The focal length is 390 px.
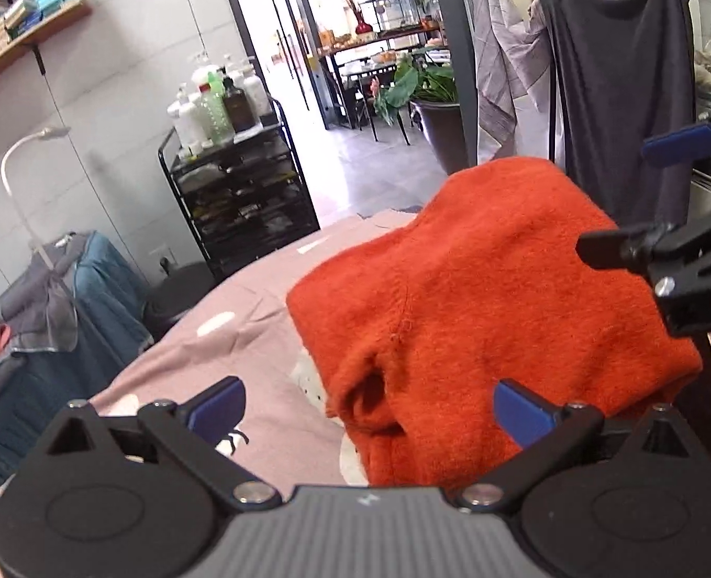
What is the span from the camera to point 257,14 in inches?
122.96

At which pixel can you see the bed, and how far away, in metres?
(238,347), 0.452 metres

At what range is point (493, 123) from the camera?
1.334m

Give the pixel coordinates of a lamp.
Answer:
(4, 171)

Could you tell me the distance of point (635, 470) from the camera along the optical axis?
55 mm

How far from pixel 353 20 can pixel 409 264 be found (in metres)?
4.217

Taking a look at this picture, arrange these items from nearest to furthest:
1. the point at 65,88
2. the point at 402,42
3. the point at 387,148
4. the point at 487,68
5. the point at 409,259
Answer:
the point at 409,259
the point at 65,88
the point at 487,68
the point at 387,148
the point at 402,42

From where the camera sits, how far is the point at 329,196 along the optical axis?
2.548 m

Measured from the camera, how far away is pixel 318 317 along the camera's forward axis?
0.277 m

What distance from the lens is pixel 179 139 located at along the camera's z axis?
0.980 metres

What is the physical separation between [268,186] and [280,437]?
759 mm

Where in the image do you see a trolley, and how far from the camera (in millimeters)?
[242, 201], 972 millimeters

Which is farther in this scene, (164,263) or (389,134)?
(389,134)

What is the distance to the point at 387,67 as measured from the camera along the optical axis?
2.780m

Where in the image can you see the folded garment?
(495, 316)

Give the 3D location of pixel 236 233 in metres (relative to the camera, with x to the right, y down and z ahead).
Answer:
(-0.321, -0.149, 1.011)

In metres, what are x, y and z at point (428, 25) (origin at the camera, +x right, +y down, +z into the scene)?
(0.747, -2.751, 3.338)

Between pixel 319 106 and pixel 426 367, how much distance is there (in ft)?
13.472

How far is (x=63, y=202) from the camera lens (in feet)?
3.608

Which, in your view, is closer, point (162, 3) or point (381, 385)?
point (381, 385)

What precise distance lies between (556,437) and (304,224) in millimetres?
1017
